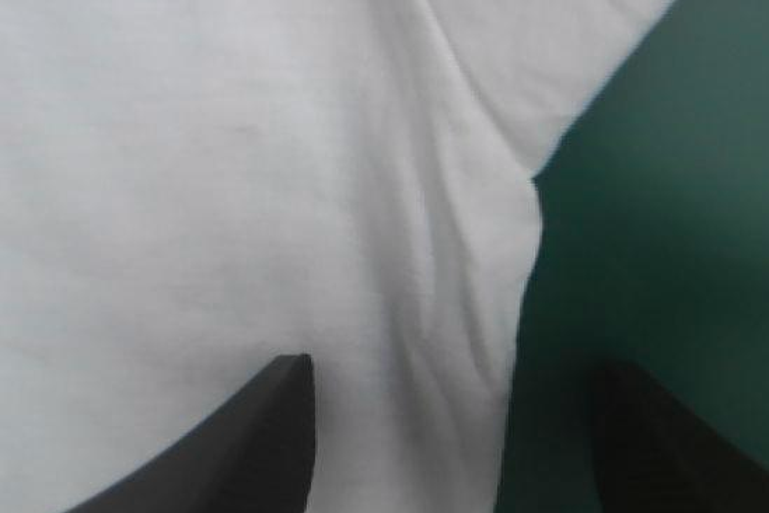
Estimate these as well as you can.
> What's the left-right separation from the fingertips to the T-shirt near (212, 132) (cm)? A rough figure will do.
left: 4 centimeters
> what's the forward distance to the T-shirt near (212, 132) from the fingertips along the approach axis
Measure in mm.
15 millimeters
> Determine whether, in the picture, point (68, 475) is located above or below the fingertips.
below
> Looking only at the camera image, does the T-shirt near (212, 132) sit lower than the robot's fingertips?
no
